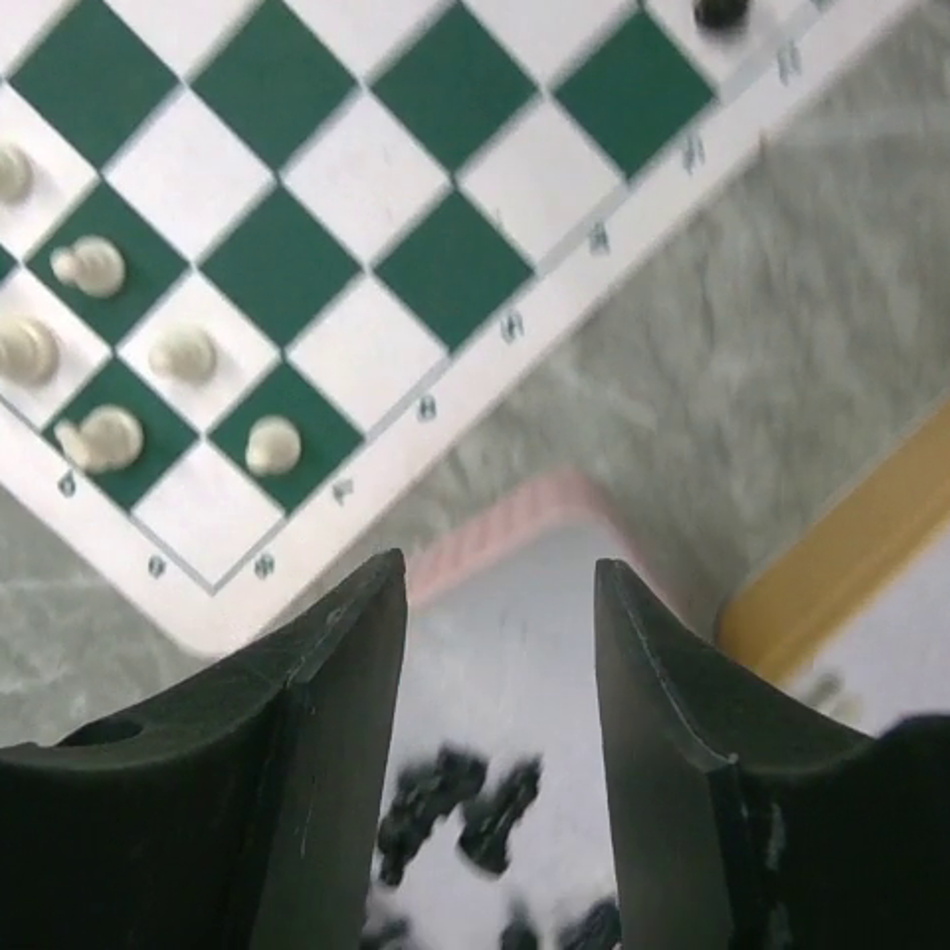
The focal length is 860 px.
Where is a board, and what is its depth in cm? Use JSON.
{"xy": [380, 177], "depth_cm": 25.4}
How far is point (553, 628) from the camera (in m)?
0.28
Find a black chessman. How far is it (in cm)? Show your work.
Position in the image: (497, 810)
Endpoints: (475, 864), (515, 767)
Span in the image = sqrt((515 - 475)^2 + (864 - 767)^2) = 105 px
True span ≈ 3.4 cm
Distance = focal length * true span / span in the image = 860 * 3.4 / 105 = 27.8 cm
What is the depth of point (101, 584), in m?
0.28
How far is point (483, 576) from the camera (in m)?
0.28
